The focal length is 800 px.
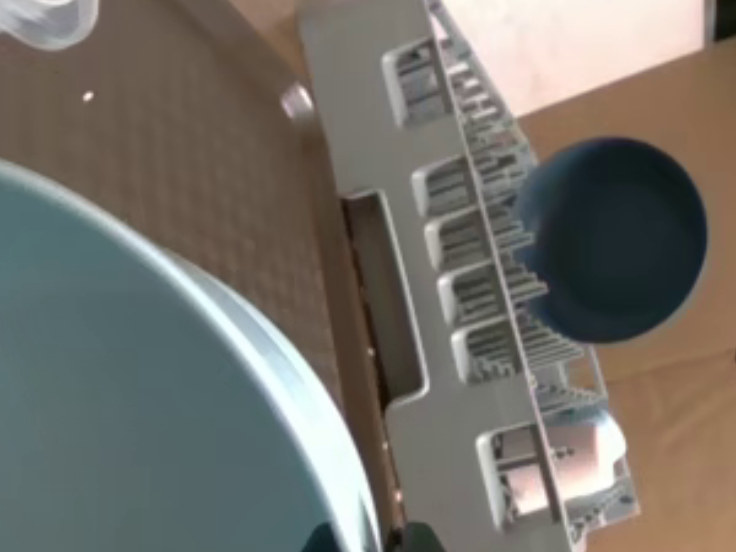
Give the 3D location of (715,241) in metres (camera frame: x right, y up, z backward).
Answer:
(0.470, 0.046, -1.070)

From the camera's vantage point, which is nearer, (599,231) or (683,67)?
(599,231)

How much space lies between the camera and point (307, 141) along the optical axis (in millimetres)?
553

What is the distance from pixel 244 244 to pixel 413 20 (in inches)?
10.35

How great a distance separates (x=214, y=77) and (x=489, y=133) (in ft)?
1.453

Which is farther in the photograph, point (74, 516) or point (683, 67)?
point (683, 67)

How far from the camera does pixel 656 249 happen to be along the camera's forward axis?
0.764m

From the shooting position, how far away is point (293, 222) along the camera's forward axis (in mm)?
490

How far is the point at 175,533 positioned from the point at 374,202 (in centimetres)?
46.0

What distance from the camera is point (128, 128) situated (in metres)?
0.353

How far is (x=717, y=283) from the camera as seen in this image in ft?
3.476

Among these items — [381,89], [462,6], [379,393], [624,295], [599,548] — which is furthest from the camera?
[599,548]

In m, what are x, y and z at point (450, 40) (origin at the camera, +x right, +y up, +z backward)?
(0.074, 0.212, -0.719)

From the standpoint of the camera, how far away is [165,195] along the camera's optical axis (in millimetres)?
365

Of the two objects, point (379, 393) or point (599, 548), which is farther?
point (599, 548)

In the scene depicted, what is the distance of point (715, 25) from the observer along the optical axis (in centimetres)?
109.1

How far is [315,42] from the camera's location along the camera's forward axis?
24.24 inches

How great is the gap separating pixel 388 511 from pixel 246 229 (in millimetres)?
198

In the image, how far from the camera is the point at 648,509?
3.431 ft

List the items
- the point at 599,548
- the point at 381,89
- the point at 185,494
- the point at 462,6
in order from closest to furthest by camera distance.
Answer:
the point at 185,494 < the point at 381,89 < the point at 462,6 < the point at 599,548

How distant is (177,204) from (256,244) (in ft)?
0.227

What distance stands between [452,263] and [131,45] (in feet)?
0.870

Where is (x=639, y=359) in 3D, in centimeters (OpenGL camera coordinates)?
(37.1, -11.4, -108.3)
